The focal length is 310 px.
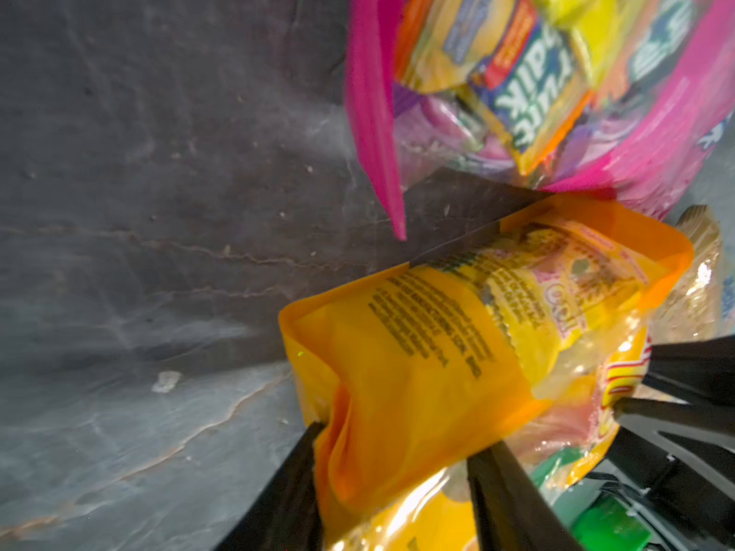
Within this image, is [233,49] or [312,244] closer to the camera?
[233,49]

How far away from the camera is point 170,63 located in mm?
69

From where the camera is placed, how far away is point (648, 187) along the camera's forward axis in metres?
0.122

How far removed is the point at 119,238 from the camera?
7.9 cm

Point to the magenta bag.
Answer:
(373, 120)

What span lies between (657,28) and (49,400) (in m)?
0.169

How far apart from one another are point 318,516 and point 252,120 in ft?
0.300

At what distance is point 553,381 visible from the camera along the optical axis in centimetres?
9.1

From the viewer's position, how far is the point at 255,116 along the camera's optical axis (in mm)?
79

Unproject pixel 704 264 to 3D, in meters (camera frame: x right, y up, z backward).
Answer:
(0.266, 0.008, -0.218)

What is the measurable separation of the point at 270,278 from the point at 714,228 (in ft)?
1.018

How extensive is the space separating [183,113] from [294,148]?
25 mm

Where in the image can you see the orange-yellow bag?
[403, 357]

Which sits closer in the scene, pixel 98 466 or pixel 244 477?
pixel 98 466

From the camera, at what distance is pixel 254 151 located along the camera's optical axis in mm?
82

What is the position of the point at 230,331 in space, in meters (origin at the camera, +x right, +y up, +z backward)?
(-0.042, -0.016, -0.102)

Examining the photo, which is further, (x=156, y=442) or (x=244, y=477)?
(x=244, y=477)

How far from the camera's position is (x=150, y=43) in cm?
6.6

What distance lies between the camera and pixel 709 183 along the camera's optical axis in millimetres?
231
